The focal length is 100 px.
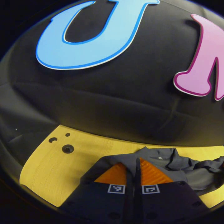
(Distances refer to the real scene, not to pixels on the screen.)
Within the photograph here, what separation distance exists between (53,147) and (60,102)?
230 mm

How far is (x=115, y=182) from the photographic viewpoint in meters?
0.071

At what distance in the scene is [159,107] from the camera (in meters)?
0.244

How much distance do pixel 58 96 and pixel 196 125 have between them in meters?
0.497

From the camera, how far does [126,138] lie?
0.399m

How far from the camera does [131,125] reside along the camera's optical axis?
0.326 metres

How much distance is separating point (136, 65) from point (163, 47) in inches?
2.98

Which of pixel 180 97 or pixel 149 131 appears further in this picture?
pixel 149 131

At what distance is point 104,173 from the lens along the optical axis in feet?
0.296

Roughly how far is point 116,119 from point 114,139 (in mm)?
174

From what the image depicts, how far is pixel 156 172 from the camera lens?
8.2cm

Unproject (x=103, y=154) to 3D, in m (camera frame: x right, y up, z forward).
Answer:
(-0.041, -0.193, 0.373)

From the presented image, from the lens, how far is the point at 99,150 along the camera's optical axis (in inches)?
15.34

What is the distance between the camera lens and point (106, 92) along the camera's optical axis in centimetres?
25.4

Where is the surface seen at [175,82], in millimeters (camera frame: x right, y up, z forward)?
(139, 79, 182)

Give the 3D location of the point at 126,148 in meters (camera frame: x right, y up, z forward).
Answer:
(0.059, -0.181, 0.406)

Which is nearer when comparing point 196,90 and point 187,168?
point 196,90

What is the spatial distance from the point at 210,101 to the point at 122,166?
0.294 metres

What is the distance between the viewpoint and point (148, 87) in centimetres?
21.5

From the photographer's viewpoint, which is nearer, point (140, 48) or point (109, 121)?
point (140, 48)

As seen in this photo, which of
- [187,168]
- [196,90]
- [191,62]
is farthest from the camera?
[187,168]

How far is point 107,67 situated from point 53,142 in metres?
0.428

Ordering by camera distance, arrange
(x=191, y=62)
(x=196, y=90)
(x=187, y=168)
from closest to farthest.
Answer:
1. (x=191, y=62)
2. (x=196, y=90)
3. (x=187, y=168)
